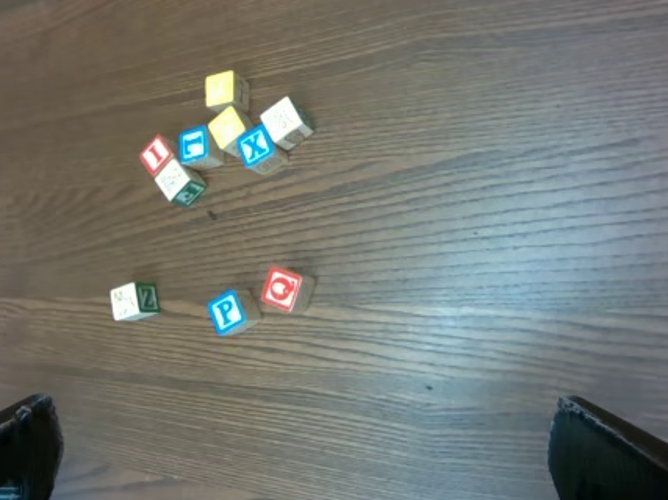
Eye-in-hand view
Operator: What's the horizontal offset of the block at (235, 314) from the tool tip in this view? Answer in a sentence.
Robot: It's 58 mm to the left.
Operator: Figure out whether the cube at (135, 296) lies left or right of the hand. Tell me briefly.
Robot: Left, I think.
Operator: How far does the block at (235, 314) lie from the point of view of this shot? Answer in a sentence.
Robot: The depth is 424 mm.
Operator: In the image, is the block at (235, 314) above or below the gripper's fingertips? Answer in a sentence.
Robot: The block at (235, 314) appears above the gripper's fingertips in the image.
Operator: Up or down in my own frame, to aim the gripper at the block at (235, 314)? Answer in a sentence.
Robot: Go down.
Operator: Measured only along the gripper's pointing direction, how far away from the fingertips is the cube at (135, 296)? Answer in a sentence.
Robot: The cube at (135, 296) is 333 mm ahead.
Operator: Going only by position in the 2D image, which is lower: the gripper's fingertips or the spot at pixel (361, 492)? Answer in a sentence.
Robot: The spot at pixel (361, 492) is lower in the 2D image.
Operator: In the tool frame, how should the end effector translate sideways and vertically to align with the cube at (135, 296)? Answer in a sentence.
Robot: Move 158 mm to the left and 175 mm down.
